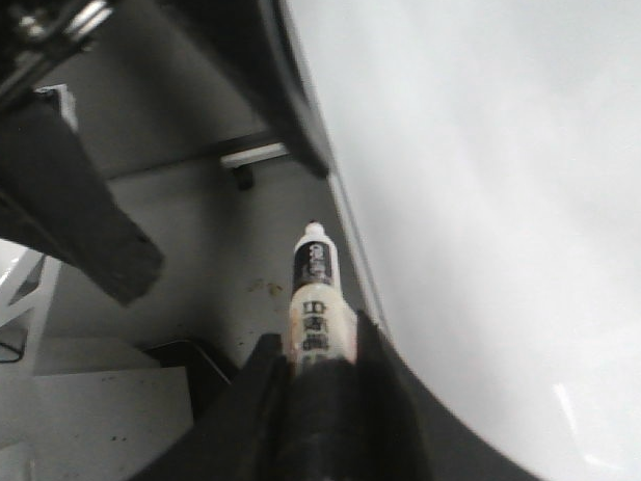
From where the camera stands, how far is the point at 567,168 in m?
0.320

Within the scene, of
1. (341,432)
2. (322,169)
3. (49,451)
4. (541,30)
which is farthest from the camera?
(49,451)

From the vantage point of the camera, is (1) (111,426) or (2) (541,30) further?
(1) (111,426)

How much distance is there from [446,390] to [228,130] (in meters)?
0.968

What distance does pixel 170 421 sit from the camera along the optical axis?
32.45 inches

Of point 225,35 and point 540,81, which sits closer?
point 225,35

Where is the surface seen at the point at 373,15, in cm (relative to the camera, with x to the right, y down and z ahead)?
(4.9, -20.7, 46.9)

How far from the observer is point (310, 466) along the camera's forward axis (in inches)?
2.77

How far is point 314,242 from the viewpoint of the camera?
0.565 ft

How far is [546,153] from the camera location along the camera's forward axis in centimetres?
33.1

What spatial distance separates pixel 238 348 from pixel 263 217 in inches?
12.69

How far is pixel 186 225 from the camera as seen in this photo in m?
1.266

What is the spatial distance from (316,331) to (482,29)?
0.325 meters

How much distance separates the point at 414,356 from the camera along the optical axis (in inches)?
16.93

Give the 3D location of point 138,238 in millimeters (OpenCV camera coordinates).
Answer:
(-63, -1, 179)

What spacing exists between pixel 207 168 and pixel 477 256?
104.9 centimetres

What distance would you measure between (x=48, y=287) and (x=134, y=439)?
1.028 ft

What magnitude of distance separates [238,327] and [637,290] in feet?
3.178

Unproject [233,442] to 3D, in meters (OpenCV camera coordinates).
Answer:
(-0.012, 0.028, 0.073)

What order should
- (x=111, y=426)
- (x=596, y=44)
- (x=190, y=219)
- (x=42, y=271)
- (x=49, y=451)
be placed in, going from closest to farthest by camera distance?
(x=596, y=44), (x=42, y=271), (x=49, y=451), (x=111, y=426), (x=190, y=219)

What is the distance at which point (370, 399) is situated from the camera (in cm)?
8.5

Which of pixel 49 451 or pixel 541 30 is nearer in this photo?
pixel 541 30

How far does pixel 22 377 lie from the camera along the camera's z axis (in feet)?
1.794
